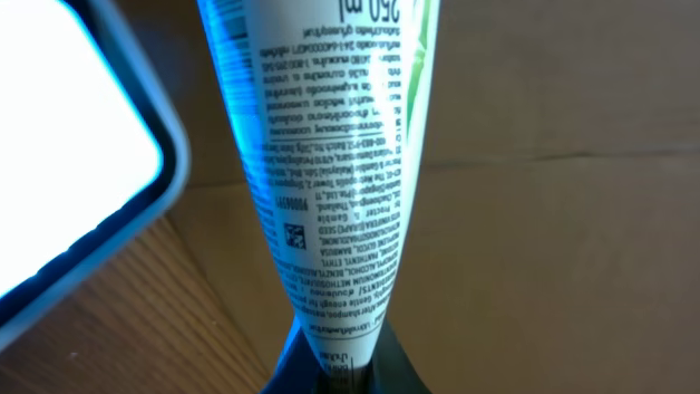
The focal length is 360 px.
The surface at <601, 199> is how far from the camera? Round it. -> 19 centimeters
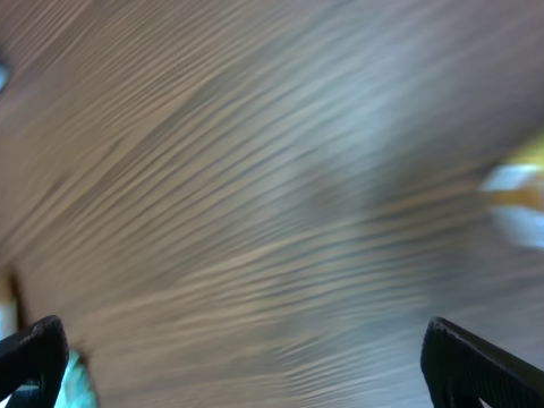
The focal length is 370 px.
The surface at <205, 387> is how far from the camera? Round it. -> 29 centimeters
